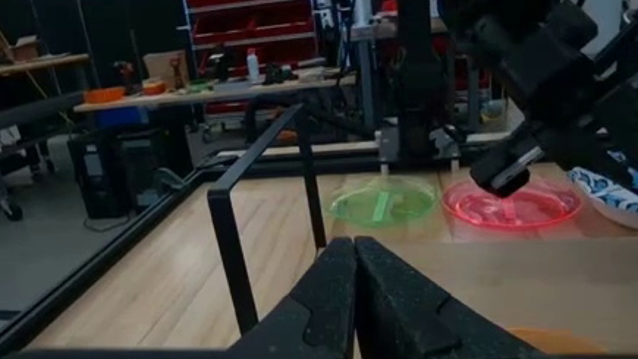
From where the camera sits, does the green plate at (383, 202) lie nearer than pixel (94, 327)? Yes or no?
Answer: No
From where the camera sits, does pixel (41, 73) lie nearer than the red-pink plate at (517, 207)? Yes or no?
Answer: No
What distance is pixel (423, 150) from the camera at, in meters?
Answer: Around 0.741 meters.
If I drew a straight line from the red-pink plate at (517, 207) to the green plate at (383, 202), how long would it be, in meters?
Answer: Around 0.166 meters.
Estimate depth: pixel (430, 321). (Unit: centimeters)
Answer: It's about 6.7 centimeters away.
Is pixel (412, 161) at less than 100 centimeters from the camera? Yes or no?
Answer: Yes
